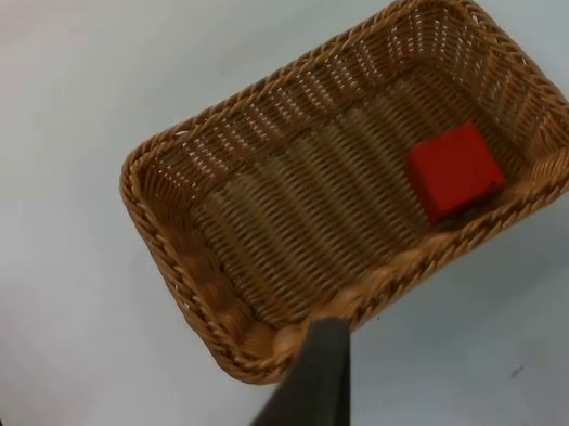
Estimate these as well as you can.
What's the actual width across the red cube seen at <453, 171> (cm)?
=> 5.8 centimetres wide.
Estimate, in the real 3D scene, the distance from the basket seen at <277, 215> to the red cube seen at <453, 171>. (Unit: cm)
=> Approximately 13.7 centimetres.
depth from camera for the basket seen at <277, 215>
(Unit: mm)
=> It's 493 millimetres away.
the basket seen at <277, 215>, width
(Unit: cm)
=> About 18.4 centimetres, judging by the image.
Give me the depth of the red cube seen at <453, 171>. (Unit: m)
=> The camera is 0.442 metres from the red cube seen at <453, 171>.
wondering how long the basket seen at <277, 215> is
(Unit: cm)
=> Roughly 29.4 centimetres.
